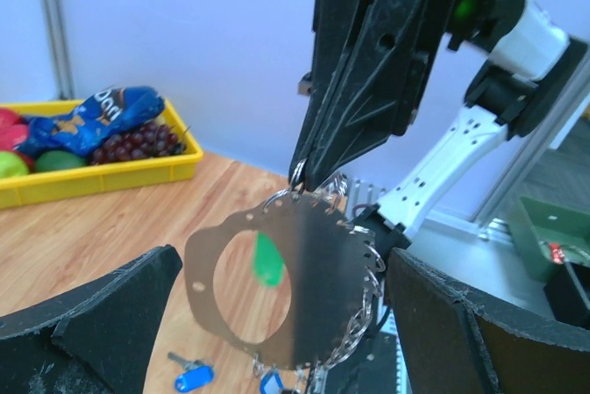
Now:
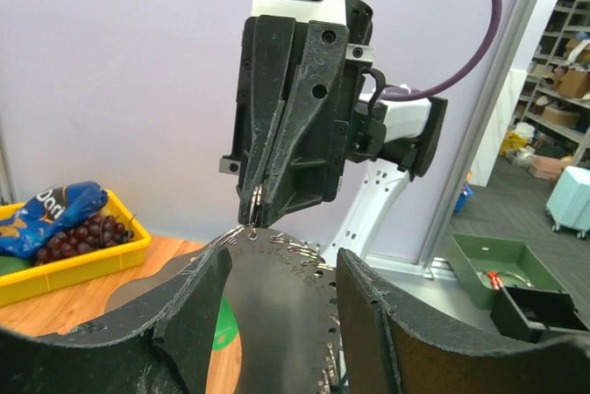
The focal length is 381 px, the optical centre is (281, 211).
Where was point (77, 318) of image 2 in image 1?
[128, 221]
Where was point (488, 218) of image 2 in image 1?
[551, 184]
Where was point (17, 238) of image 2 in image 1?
[75, 135]
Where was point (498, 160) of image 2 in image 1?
[578, 122]
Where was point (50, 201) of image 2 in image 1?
[108, 101]
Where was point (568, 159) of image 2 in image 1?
out of view
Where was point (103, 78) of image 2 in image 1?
out of view
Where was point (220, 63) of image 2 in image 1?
out of view
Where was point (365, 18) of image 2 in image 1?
out of view
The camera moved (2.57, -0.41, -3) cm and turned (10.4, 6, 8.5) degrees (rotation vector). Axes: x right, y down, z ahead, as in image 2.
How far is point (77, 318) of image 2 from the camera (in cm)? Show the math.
Match in image 1: (128, 221)
Lens distortion: small
Without the rotation = (128, 221) rotated by (-10.4, -6, -8.5) degrees = (83, 321)
Shift in x = 83 − 77 = 6 px, too small to triangulate
Depth ≈ 61.7 cm
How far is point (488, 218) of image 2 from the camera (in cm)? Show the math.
Match in image 1: (551, 184)
Lens distortion: small
Without the rotation = (551, 184) rotated by (-10.4, -6, -8.5) degrees = (493, 218)
Shift in x = 493 − 488 = 5 px, too small to triangulate
Depth ≈ 325.6 cm
